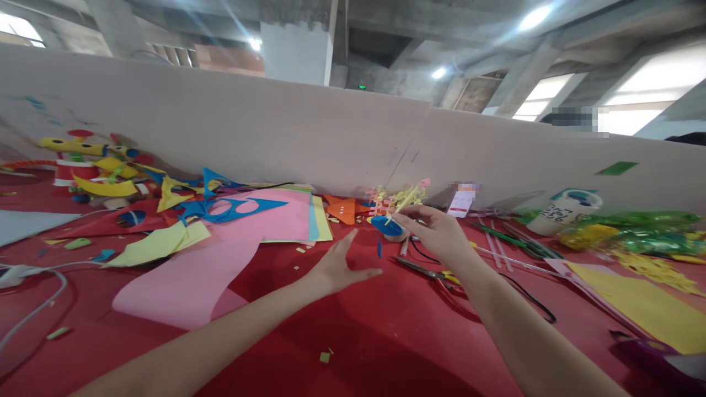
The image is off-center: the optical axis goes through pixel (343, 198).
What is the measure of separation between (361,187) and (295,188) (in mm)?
228

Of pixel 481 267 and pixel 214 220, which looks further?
pixel 214 220

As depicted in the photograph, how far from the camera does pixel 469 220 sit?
2.004 feet

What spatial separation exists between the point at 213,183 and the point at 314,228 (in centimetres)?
39.0

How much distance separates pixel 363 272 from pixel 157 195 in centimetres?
57.6

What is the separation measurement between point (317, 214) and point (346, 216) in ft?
0.278

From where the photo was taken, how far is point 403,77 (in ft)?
18.200

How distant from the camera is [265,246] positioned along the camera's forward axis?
14.50 inches

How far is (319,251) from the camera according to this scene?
39.9cm

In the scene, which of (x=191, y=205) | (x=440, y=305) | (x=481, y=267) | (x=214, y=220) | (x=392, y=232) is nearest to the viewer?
(x=481, y=267)

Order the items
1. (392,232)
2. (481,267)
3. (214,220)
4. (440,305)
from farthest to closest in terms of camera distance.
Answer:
(214,220), (440,305), (392,232), (481,267)

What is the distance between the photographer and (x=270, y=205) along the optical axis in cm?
46.1

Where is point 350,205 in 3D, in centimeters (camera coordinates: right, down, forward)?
(2.2, 2.9, 56.3)

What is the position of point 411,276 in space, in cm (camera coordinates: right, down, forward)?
(13.7, 20.9, 34.9)

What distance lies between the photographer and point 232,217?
1.349ft

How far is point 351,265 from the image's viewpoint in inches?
14.14

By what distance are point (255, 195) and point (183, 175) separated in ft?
0.937

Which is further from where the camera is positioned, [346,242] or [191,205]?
[191,205]

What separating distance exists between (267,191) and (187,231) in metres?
0.220

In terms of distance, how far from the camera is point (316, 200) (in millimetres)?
555

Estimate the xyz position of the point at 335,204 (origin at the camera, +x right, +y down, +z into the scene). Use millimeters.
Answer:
(-25, 25, 574)

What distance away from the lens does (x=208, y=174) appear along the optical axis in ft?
1.492

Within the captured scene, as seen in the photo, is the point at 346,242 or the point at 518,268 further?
the point at 518,268
